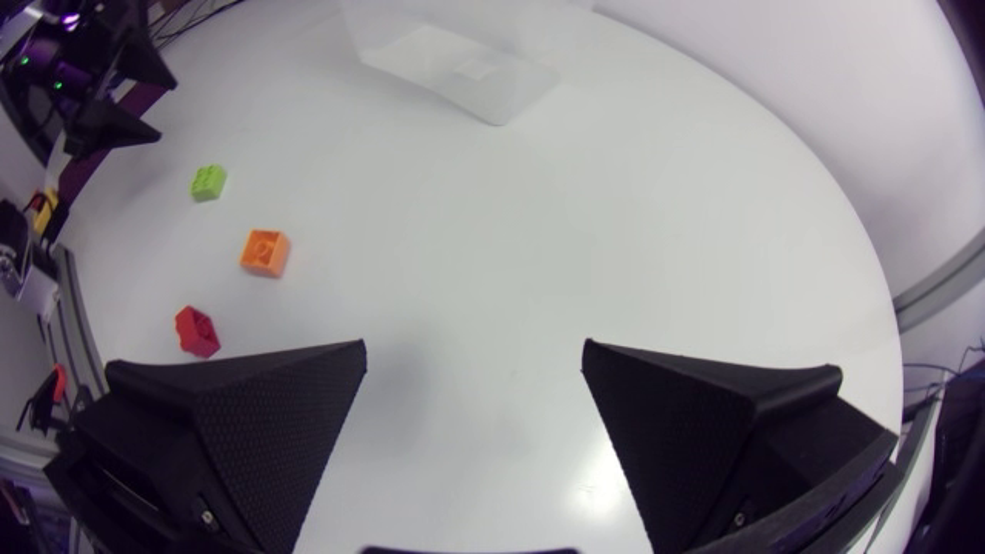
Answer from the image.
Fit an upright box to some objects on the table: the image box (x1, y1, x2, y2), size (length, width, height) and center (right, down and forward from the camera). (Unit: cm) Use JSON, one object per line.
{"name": "orange toy brick", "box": [240, 229, 289, 277], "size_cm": [3.7, 3.4, 2.1], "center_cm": [-18.0, -1.5, 23.8]}

